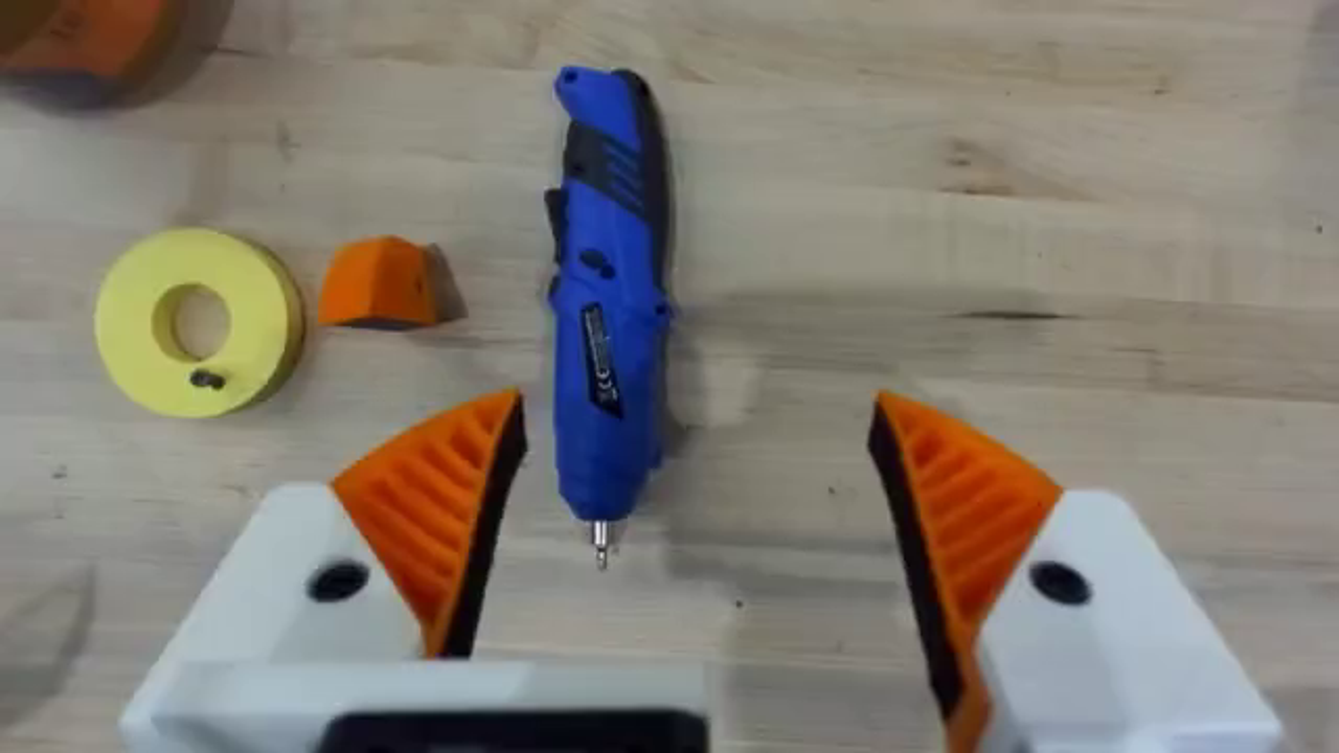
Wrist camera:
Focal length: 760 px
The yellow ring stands 1 inch high.
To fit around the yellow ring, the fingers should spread 4 inches.
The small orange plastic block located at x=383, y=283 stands 3 inches high.
